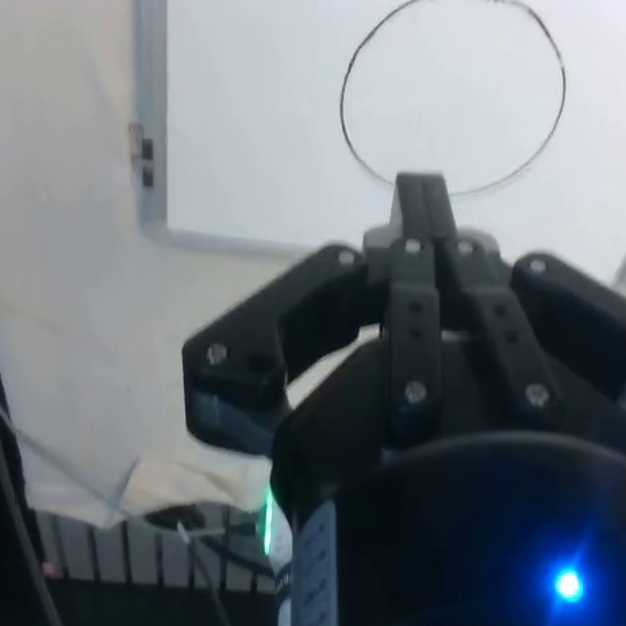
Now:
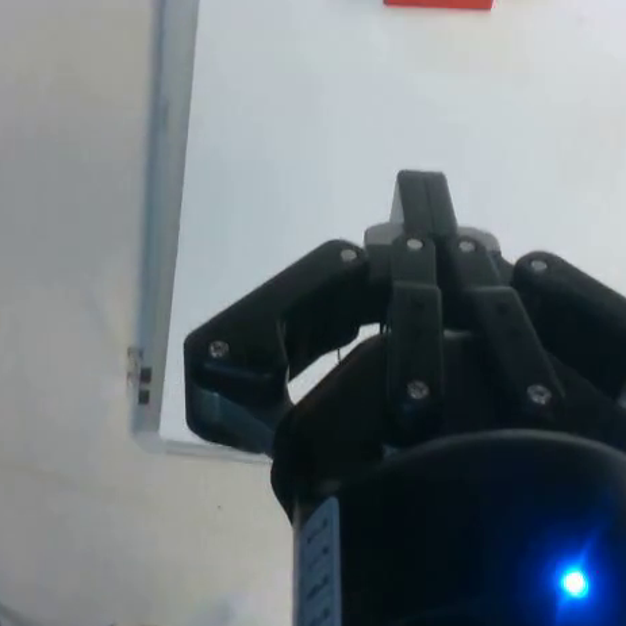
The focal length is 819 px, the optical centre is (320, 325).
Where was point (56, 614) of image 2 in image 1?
[82, 447]
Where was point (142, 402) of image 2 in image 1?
[147, 185]
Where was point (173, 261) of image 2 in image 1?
[165, 7]
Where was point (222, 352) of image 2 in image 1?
moved
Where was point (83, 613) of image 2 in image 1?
[108, 445]
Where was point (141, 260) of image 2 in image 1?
[133, 12]
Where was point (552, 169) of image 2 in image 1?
out of view
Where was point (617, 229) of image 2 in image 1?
out of view
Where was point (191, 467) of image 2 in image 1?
[202, 269]
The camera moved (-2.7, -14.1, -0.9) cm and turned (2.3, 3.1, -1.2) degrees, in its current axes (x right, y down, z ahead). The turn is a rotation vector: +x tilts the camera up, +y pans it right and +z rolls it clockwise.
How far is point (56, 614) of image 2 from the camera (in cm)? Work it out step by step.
Same point in image 1: (82, 447)
Lens distortion: small
Corrected for the turn = (82, 447) rotated by (-2.3, -3.1, 1.2) degrees = (28, 478)
Shift in y = 478 - 614 = -136 px
Pixels from centre = 478 - 325 = 153 px
Depth = (focal length × move down - pixels from centre × move ahead) / shift = (819 × (-14.1) - 153 × (-0.9)) / (-136) = (-11547.9 - (-137.7)) / (-136) = -11410.2 / (-136) = 83.9 cm
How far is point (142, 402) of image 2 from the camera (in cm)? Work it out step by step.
Same point in image 1: (147, 185)
Lens distortion: small
Corrected for the turn = (147, 185) rotated by (-2.3, -3.1, 1.2) degrees = (104, 213)
Shift in y = 213 - 402 = -189 px
Pixels from centre = 213 - 325 = -112 px
Depth = (focal length × move down - pixels from centre × move ahead) / shift = (819 × (-14.1) - (-112) × (-0.9)) / (-189) = (-11547.9 - 100.8) / (-189) = -11648.7 / (-189) = 61.6 cm
